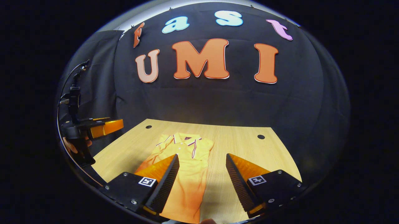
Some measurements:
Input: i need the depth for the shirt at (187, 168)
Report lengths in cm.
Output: 35 cm
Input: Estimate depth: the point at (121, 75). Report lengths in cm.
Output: 59 cm
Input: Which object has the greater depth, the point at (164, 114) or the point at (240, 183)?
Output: the point at (164, 114)
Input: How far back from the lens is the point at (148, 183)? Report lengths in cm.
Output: 6 cm
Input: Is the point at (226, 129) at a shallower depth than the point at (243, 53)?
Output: no
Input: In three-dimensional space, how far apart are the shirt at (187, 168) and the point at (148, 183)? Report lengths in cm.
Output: 34 cm
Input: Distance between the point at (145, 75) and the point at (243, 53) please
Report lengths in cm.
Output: 71 cm
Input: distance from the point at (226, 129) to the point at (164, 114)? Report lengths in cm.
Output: 52 cm
